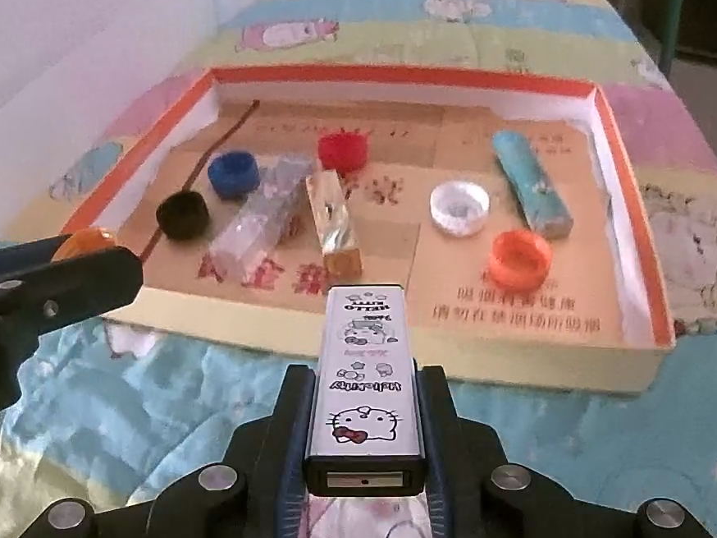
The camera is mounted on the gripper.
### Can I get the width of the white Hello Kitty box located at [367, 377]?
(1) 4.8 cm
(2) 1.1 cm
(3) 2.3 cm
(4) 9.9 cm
(3)

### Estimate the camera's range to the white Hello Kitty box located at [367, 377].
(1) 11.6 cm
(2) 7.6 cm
(1)

